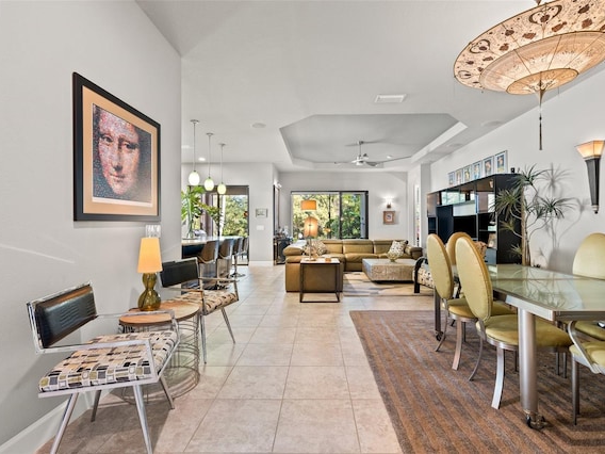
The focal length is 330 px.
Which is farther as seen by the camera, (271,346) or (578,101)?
(578,101)

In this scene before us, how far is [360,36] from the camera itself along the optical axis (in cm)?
307

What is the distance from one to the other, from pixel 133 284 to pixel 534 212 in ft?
17.2

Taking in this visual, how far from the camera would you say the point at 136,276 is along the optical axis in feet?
9.08

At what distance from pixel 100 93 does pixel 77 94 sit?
212mm

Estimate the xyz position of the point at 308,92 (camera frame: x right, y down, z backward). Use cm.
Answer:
(9, -178, -435)

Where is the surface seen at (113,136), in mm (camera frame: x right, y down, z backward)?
(-1331, -636, -2388)

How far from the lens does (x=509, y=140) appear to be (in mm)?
5517

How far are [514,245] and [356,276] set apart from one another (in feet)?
11.2

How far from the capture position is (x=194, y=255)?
205 inches

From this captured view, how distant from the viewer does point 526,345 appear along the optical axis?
6.01 feet

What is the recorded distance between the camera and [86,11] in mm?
2171

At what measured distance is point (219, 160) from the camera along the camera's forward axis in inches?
359

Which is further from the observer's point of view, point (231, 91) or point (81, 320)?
point (231, 91)

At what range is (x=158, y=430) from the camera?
75.7 inches

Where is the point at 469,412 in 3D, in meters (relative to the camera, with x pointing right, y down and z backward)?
(1.03, 1.14, -1.97)

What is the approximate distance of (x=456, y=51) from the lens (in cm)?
327

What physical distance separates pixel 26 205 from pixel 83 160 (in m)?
0.48

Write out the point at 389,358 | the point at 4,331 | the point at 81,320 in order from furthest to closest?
the point at 389,358
the point at 81,320
the point at 4,331

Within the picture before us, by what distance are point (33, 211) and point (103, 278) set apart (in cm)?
73

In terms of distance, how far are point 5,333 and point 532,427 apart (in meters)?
2.77

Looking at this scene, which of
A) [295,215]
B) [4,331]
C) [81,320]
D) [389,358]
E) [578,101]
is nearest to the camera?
[4,331]

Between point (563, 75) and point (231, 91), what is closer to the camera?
point (563, 75)
